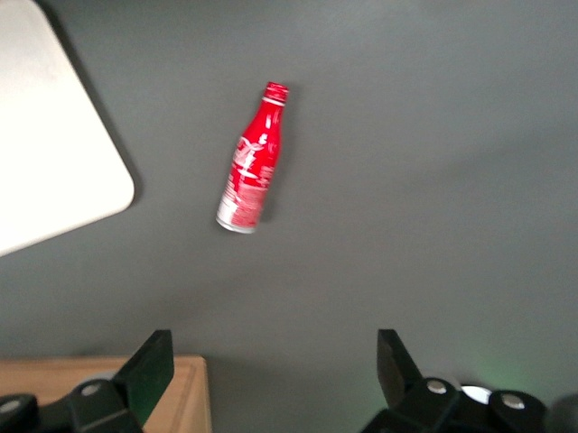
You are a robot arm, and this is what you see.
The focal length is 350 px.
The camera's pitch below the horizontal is 71 degrees.
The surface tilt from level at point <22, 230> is 0 degrees.
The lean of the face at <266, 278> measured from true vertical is 90 degrees.
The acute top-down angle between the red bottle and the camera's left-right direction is 71 degrees.
